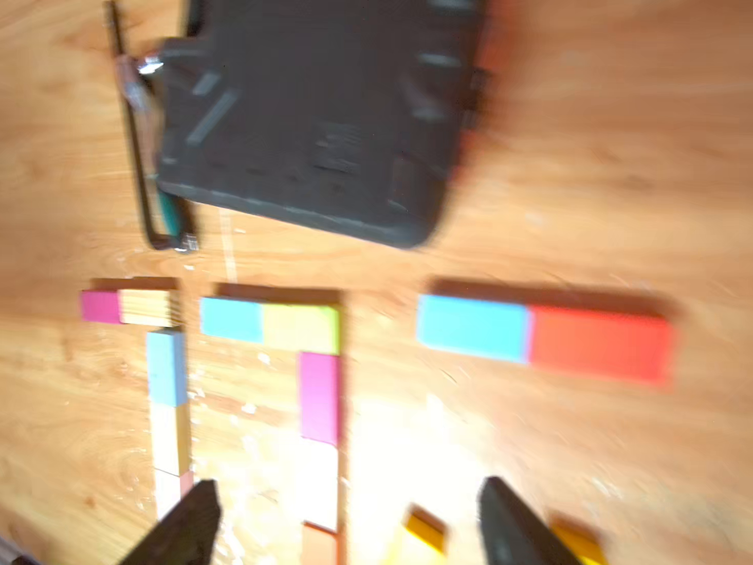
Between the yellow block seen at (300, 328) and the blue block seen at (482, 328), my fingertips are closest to the blue block.
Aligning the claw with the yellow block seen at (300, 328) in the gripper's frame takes 37 mm to the left and 37 mm down.
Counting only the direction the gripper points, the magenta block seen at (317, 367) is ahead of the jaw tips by 135 mm.
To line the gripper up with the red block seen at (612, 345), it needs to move 129 mm to the right.
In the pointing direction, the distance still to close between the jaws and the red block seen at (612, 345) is 83 mm.
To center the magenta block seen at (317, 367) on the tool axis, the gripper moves 25 mm to the left and 58 mm down.
